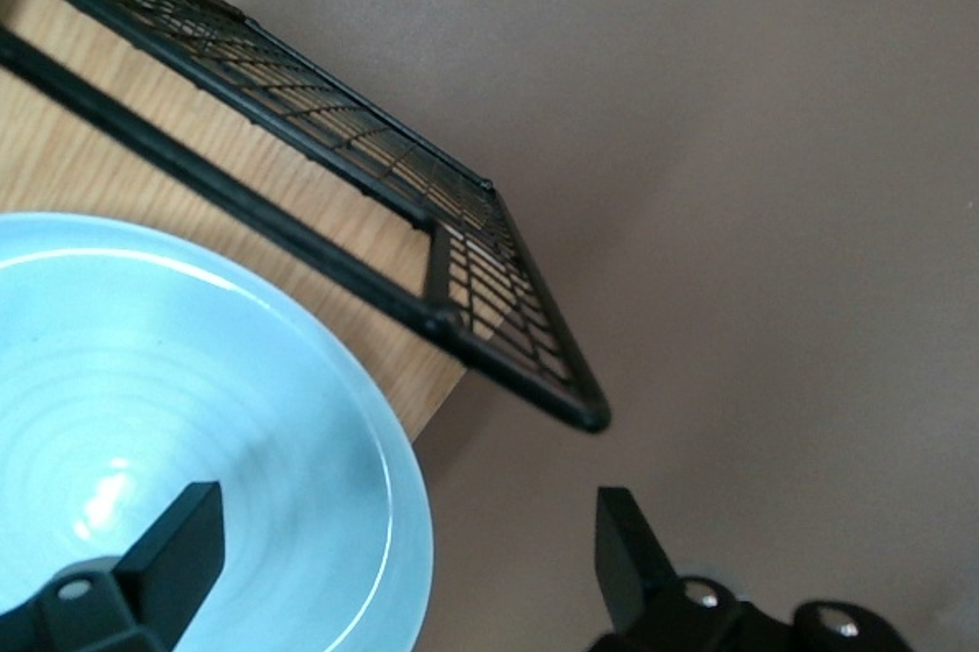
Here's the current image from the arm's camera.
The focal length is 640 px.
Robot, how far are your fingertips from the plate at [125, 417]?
approximately 0.085 meters
